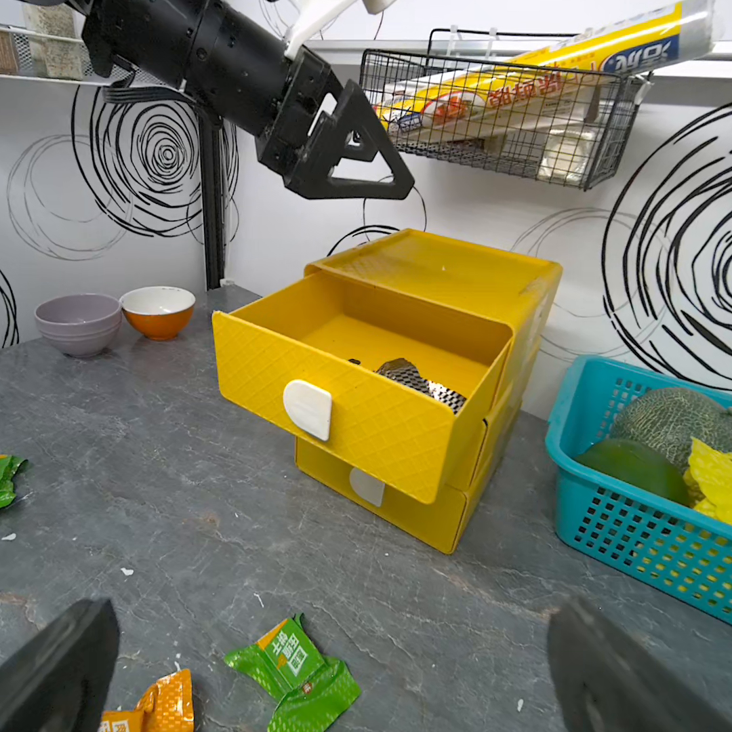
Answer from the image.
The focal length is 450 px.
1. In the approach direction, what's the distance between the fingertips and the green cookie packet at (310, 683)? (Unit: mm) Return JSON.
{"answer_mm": 125}
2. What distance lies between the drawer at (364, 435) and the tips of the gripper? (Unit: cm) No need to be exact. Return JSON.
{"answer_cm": 19}
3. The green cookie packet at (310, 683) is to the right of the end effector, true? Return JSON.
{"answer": false}
